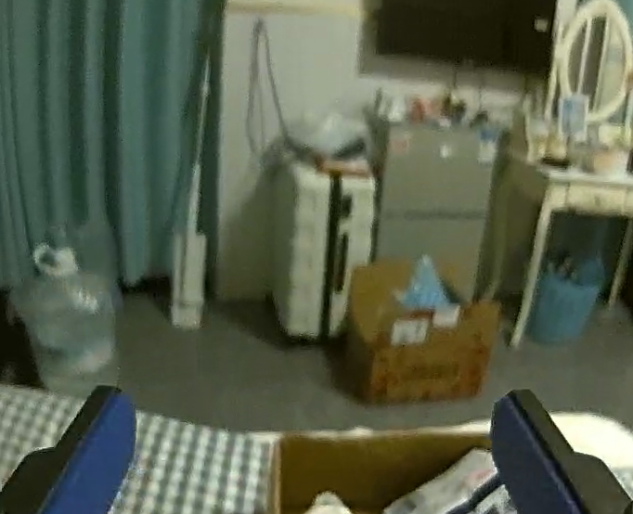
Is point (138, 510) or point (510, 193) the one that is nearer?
point (138, 510)

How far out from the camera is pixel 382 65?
6.673ft

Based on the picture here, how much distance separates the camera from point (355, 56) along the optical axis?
79.22 inches

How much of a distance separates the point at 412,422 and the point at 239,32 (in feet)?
4.754

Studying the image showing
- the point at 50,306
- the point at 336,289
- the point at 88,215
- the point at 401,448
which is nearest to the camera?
the point at 401,448

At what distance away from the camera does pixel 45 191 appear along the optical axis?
204.4cm

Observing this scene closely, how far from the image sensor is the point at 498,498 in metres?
0.397

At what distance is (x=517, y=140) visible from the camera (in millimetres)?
2116

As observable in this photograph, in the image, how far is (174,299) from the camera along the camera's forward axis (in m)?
2.116

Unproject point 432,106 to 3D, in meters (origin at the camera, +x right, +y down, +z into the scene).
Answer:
(0.416, -0.535, 1.965)

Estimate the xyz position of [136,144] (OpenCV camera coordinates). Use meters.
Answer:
(-0.677, -0.424, 2.062)

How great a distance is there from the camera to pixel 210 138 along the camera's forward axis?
2089 millimetres

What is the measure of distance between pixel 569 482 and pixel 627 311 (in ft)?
8.880

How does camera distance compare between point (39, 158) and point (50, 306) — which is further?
point (39, 158)

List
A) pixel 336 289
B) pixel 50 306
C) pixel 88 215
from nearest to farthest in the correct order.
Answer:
pixel 50 306 → pixel 336 289 → pixel 88 215

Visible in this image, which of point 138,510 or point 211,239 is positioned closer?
point 138,510

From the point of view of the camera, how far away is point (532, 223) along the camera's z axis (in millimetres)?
2064

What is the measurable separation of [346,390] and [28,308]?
1.018m

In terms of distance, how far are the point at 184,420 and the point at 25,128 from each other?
4.079ft

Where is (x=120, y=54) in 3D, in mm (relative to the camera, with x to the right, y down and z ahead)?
(-708, -732, 1897)

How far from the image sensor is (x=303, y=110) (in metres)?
2.069

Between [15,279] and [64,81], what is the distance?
0.813m

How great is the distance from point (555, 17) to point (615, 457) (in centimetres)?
187.2
